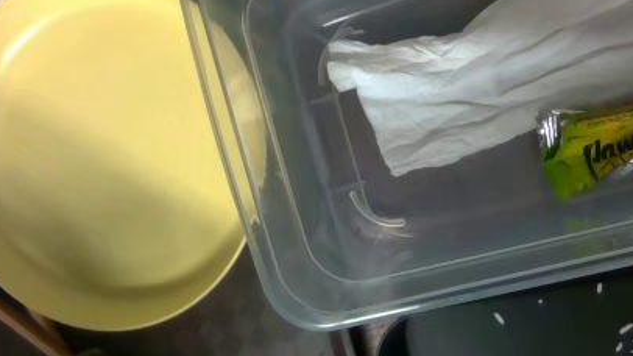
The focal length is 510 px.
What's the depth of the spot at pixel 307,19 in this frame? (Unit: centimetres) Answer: roughly 25.5 cm
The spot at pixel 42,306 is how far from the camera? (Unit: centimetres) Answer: roughly 28.4 cm
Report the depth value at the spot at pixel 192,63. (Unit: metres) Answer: roughly 0.273 m
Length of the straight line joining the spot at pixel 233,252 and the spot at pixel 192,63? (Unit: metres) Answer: roughly 0.100 m
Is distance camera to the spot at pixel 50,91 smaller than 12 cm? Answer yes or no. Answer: no
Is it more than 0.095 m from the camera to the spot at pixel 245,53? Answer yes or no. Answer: yes
